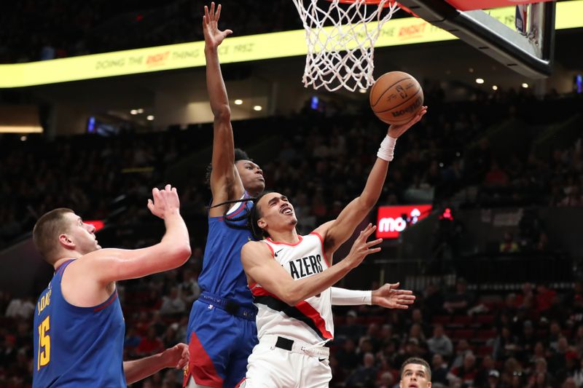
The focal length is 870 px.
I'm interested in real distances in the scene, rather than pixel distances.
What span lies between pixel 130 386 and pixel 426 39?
8914mm

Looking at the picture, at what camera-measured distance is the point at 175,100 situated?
2575cm

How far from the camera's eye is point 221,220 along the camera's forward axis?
488 cm

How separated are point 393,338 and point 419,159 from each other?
580 centimetres

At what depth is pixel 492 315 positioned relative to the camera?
40.1 feet

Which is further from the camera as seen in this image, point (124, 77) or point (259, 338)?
point (124, 77)

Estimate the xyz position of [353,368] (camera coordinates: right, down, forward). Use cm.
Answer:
(81, 231, 1153)

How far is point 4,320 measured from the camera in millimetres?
16219

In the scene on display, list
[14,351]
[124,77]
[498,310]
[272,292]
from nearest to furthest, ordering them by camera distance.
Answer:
1. [272,292]
2. [498,310]
3. [14,351]
4. [124,77]

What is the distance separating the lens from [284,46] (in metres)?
19.9

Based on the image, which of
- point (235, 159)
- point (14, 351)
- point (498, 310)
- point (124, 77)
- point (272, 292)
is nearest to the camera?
point (272, 292)

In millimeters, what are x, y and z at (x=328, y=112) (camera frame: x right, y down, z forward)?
(886, -1965, 21000)

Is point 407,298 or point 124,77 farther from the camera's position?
point 124,77

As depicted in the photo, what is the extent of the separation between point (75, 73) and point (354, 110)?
7357 millimetres

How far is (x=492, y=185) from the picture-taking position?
15.4 metres

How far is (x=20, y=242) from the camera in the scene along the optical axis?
20.0 m

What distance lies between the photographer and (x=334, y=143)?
19.0m

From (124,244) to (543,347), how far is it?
9.79 m

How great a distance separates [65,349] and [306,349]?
1267 mm

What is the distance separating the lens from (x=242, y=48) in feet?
67.1

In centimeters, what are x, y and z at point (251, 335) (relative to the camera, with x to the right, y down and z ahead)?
(-21, 76, 470)

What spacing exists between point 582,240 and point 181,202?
843 cm
